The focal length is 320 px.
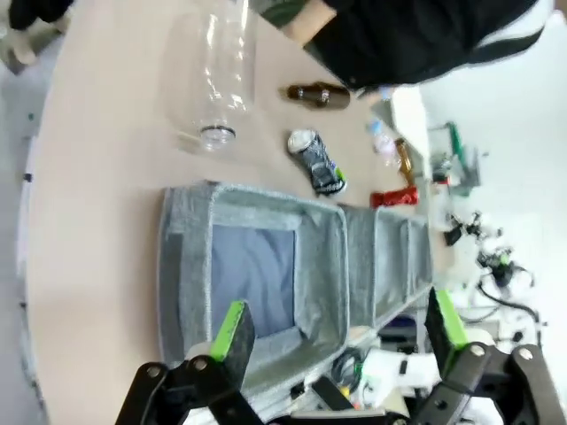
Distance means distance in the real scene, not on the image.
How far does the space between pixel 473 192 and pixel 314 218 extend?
268.7cm

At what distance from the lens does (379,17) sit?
61.8 cm

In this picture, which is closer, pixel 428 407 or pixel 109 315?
pixel 428 407

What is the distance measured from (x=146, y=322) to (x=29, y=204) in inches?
6.59

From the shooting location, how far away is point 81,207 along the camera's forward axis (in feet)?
0.853

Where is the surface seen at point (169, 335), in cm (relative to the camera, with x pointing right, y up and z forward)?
(-11.8, -12.2, 30.3)

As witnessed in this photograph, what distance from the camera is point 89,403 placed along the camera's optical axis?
23.4cm

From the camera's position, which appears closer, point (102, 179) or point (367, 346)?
point (102, 179)

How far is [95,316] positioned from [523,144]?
313.5cm

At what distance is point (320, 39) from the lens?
0.722 m

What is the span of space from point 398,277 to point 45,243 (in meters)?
0.752

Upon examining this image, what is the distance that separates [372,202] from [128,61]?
669 mm

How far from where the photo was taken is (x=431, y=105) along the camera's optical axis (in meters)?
2.558

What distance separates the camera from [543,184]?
2167 millimetres

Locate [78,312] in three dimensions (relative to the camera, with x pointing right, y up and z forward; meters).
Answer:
(-0.189, -0.088, 0.246)

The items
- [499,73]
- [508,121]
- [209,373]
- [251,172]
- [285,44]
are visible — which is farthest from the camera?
[508,121]

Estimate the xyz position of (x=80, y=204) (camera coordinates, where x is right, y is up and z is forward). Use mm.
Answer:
(-190, 12, 259)

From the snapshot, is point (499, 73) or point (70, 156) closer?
point (70, 156)

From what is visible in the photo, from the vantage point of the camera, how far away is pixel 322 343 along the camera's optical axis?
48.7cm

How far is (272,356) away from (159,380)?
381 mm

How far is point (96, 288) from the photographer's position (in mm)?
264

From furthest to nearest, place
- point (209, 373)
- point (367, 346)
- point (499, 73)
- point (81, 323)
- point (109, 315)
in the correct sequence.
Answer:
1. point (499, 73)
2. point (367, 346)
3. point (109, 315)
4. point (81, 323)
5. point (209, 373)

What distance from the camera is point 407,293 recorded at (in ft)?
2.451
